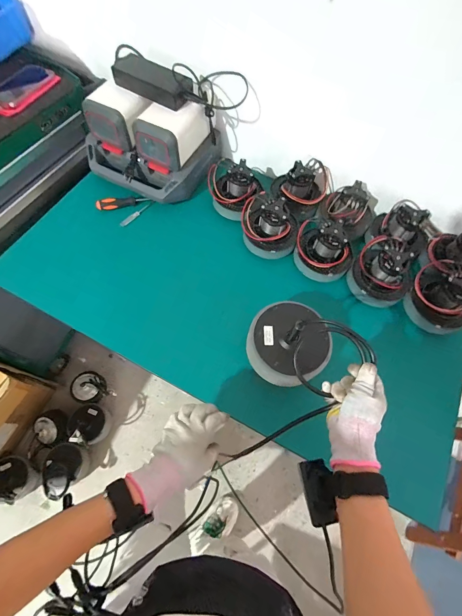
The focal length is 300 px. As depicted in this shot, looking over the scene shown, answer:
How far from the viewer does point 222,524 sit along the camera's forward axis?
102.4 cm

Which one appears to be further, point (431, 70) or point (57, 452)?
point (57, 452)

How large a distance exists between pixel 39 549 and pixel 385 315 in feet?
2.228

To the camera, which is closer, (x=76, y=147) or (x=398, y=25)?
(x=398, y=25)

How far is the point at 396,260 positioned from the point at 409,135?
0.843ft

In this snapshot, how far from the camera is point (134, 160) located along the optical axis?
28.85 inches

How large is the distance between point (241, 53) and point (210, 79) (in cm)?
9.2

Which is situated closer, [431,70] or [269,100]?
[431,70]

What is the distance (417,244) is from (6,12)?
1.148 m

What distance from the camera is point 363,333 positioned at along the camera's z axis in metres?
0.651

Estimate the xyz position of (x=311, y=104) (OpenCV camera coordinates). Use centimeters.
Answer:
(17.2, -43.8, 63.6)

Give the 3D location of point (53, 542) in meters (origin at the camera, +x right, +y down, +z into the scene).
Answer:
(-0.181, 0.240, 0.303)

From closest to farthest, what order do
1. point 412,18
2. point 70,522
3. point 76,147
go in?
point 70,522 → point 412,18 → point 76,147

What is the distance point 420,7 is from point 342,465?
717 mm

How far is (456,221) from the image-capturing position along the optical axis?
679 millimetres

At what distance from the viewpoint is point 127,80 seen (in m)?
0.681

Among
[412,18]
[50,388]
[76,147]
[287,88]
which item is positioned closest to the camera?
[412,18]

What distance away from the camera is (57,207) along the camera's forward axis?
710mm

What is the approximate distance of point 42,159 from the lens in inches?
29.54

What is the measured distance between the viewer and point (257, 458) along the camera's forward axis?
1.194 metres

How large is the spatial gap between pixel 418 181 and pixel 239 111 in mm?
442

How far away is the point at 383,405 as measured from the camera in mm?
380

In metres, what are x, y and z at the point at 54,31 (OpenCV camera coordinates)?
(-0.481, -0.755, 0.806)
